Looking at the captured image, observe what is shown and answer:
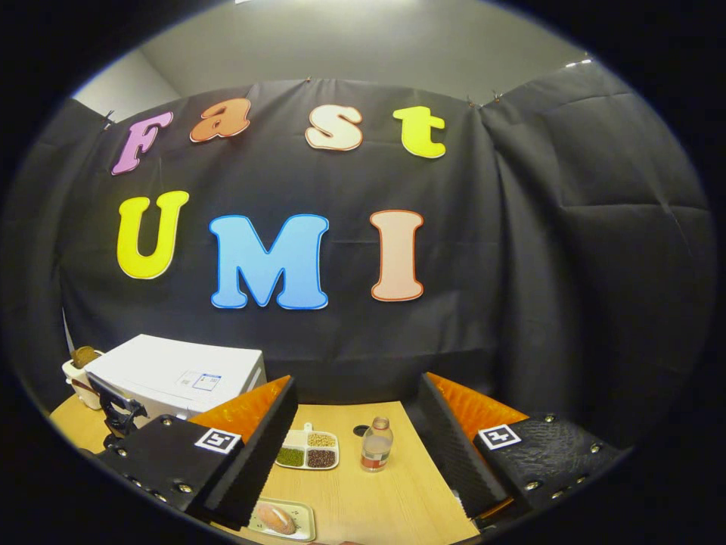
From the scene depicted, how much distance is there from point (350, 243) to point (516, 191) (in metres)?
0.637

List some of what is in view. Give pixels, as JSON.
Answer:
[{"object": "light wooden table", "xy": [354, 484]}]

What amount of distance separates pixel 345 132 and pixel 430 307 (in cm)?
72.5

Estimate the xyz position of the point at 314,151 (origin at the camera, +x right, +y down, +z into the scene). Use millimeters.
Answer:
(-152, -440, 670)

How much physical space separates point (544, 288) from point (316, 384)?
2.607 feet

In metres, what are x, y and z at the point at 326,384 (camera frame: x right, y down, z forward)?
(-0.112, 0.395, 0.670)

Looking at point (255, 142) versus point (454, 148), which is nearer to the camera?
point (255, 142)

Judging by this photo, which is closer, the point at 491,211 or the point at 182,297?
the point at 182,297

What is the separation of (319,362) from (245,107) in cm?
102.8

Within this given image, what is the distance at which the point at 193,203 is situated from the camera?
0.573m

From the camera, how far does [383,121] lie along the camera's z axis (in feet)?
2.376

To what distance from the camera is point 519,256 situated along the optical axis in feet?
2.238

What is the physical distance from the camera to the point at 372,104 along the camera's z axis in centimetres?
71.7

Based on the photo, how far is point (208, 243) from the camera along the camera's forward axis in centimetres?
60.0

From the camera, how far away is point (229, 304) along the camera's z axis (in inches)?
24.72

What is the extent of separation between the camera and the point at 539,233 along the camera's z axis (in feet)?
2.068

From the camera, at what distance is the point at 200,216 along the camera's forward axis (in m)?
0.586

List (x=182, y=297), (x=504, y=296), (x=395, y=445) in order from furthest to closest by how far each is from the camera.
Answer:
(x=504, y=296)
(x=182, y=297)
(x=395, y=445)
